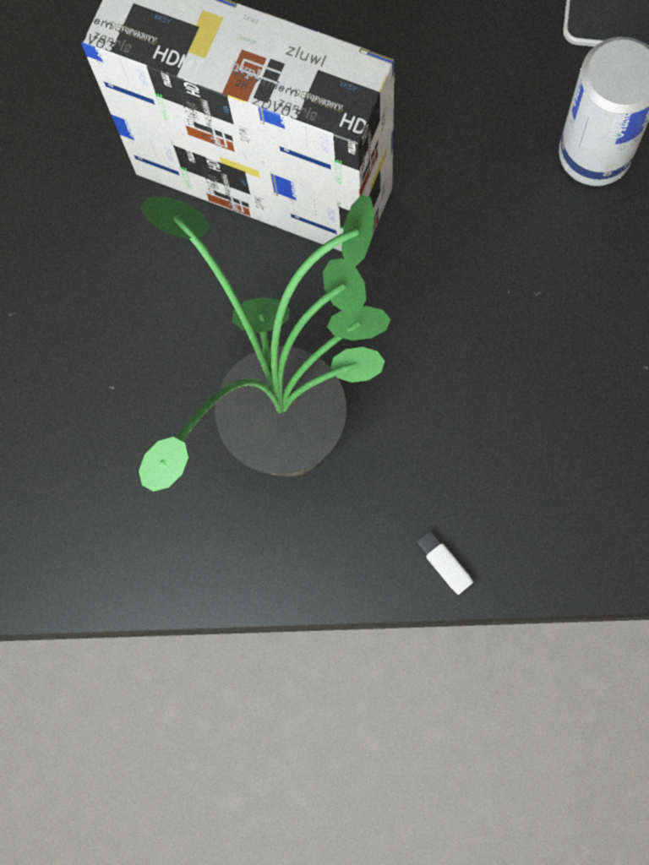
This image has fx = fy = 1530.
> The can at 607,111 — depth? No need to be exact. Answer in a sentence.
I'd estimate 39 inches.
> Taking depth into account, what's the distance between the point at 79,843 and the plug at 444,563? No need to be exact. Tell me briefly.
roughly 39 inches
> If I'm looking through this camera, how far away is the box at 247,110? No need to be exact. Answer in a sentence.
The camera is 36 inches from the box at 247,110.
